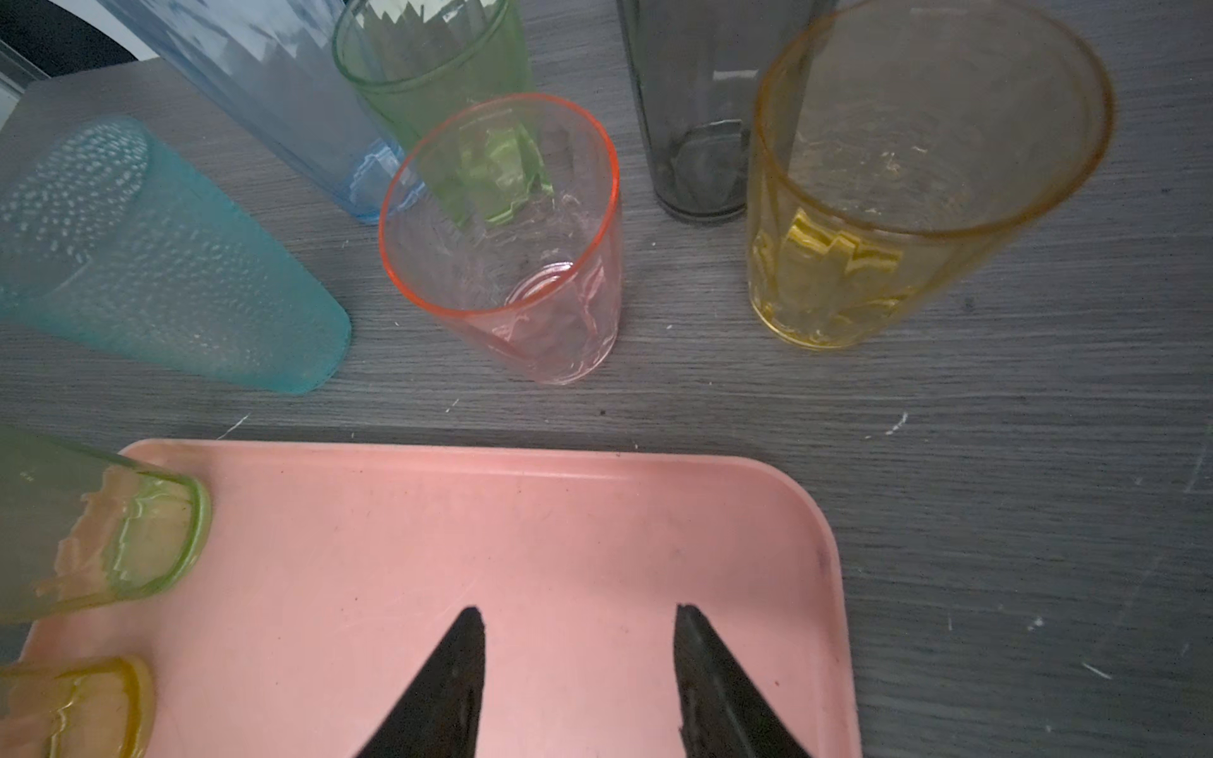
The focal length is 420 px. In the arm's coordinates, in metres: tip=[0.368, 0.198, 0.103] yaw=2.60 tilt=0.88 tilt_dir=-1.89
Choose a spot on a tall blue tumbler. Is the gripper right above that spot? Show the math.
Tall blue tumbler: at (141, 270)
Where the gripper would land: (632, 597)
Error right in the image ≈ -0.149 m
Error up in the image ≈ 0.102 m
Image right, in the arm's axes = (cos(yaw), sin(yaw)) = (cos(2.60), sin(2.60)) = (-0.857, 0.516)
Image up, in the arm's axes = (-sin(yaw), cos(yaw)) = (-0.516, -0.857)
Move = error right × image right + error up × image up = -0.149 × (-0.857, 0.516) + 0.102 × (-0.516, -0.857) = (0.075, -0.164) m
Goal = tip + move = (0.368, 0.198) + (0.075, -0.164) = (0.443, 0.034) m
Distance to move = √(0.075² + (-0.164)²) = 0.180 m
Lined up (within 0.02 m)? 0.180 ≥ 0.02, so no
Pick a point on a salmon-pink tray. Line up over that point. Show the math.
Salmon-pink tray: at (364, 538)
Where the gripper would land: (632, 597)
Error right in the image ≈ -0.128 m
Error up in the image ≈ 0.025 m
Image right, in the arm's axes = (cos(yaw), sin(yaw)) = (cos(2.60), sin(2.60)) = (-0.857, 0.516)
Image up, in the arm's axes = (-sin(yaw), cos(yaw)) = (-0.516, -0.857)
Move = error right × image right + error up × image up = -0.128 × (-0.857, 0.516) + 0.025 × (-0.516, -0.857) = (0.097, -0.087) m
Goal = tip + move = (0.368, 0.198) + (0.097, -0.087) = (0.465, 0.111) m
Distance to move = √(0.097² + (-0.087)²) = 0.130 m
Lined up before moving (within 0.02 m)? 0.130 ≥ 0.02, so no
